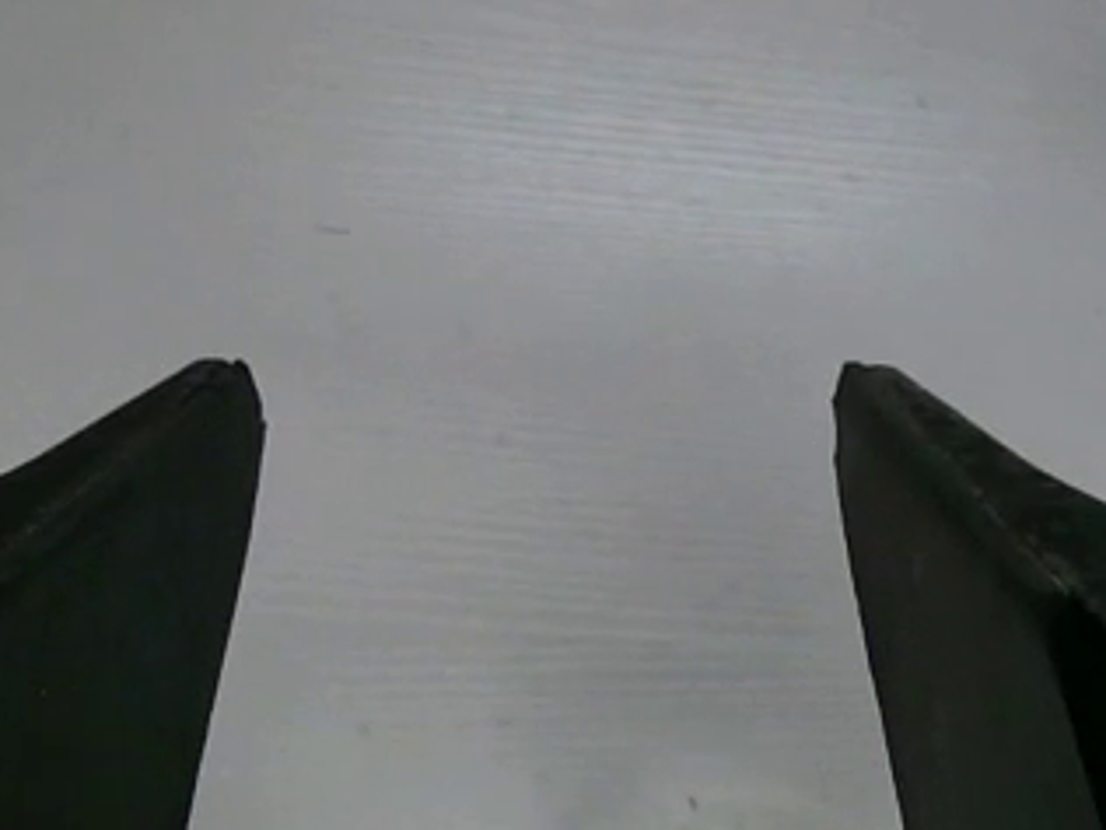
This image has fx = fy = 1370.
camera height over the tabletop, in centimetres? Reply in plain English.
It's 41.6 centimetres up.
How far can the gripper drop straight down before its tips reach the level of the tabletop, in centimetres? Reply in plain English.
I'd estimate 27.0 centimetres.
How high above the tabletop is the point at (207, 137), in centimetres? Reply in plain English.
It's 0.0 centimetres up.
